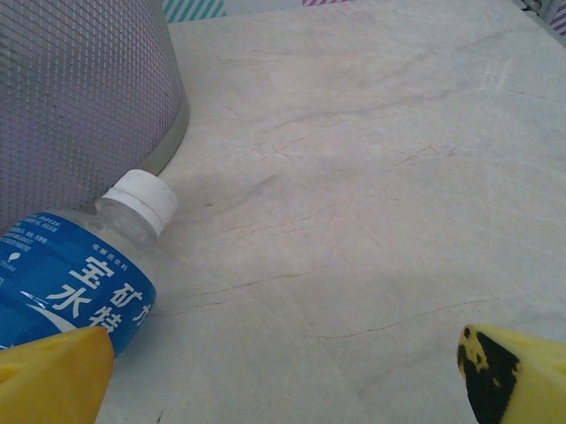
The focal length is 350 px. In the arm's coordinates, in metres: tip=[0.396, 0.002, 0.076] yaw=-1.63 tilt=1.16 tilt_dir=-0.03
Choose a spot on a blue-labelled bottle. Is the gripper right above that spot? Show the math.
Blue-labelled bottle: pixel (75, 274)
Where the gripper would land: (295, 397)
Gap right in the image: about -0.072 m
Gap up in the image: about 0.028 m
Image right, in the arm's axes = (cos(yaw), sin(yaw)) = (cos(-1.63), sin(-1.63)) = (-0.059, -0.998)
Image up, in the arm's axes = (-sin(yaw), cos(yaw)) = (0.998, -0.059)
Move = gap right * image right + gap up * image up = -0.072 * (-0.059, -0.998) + 0.028 * (0.998, -0.059) = (0.032, 0.070) m
Target = tip + move = (0.396, 0.002) + (0.032, 0.070) = (0.428, 0.072) m
Distance to move = sqrt(0.032^2 + 0.070^2) = 0.077 m
Lined up (within 0.02 m)? 0.077 >= 0.02, so no
